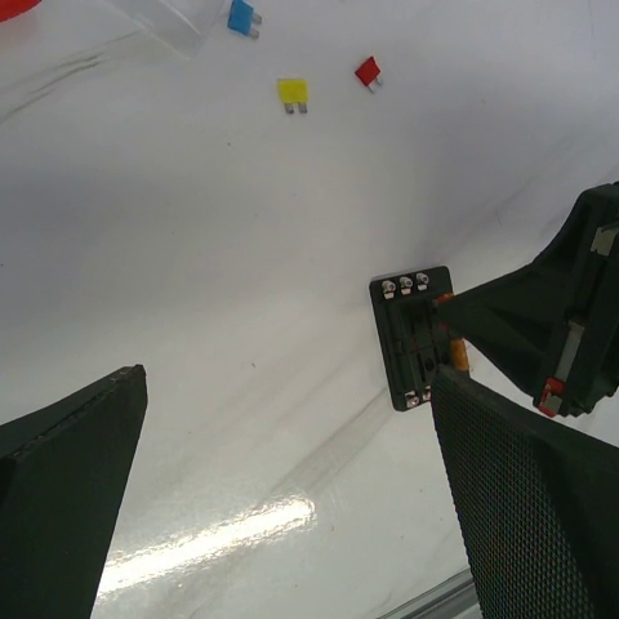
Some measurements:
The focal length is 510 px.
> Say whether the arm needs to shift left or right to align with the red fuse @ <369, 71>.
Right.
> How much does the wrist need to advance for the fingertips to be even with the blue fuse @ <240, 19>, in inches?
8.9 in ahead.
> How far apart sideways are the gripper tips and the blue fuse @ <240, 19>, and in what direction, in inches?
0.8 in left to line up with the blue fuse @ <240, 19>.
